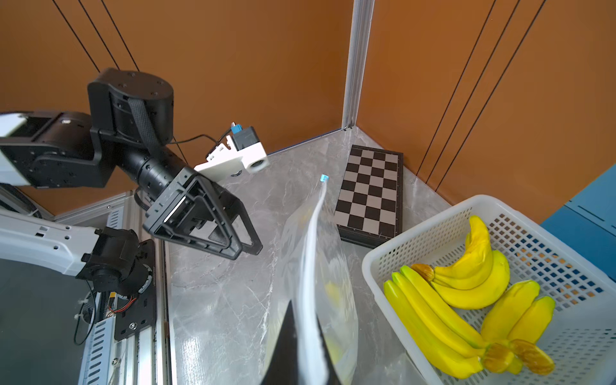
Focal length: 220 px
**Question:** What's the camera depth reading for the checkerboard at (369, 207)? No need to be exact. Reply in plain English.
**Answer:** Seen from the camera, the checkerboard at (369, 207) lies at a depth of 55 cm.

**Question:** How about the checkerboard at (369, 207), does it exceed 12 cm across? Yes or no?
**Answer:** yes

